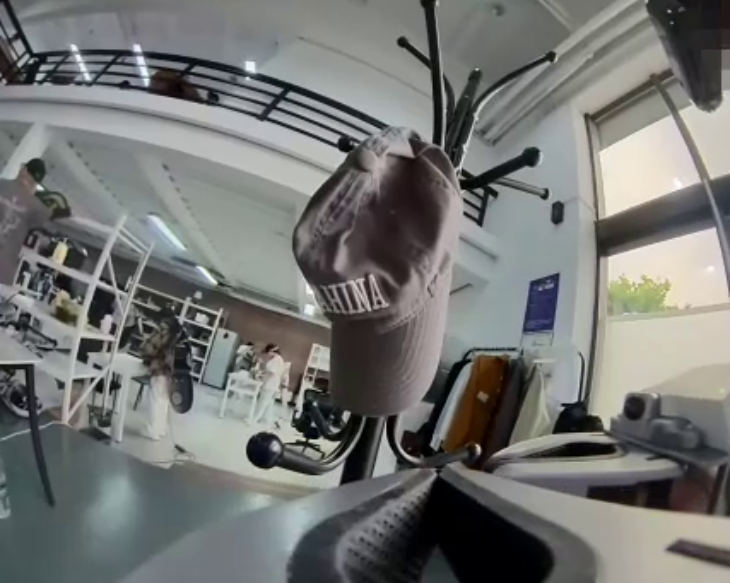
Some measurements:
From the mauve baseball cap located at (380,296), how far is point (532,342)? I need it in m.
~1.813 meters
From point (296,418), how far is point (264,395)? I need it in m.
~1.095 meters
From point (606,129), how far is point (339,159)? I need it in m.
~2.885 meters
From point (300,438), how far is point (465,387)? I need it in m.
~3.595 meters
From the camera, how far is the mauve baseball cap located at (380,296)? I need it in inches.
7.8 inches or so.
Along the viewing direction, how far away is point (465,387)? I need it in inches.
Somewhere near 54.5 inches.
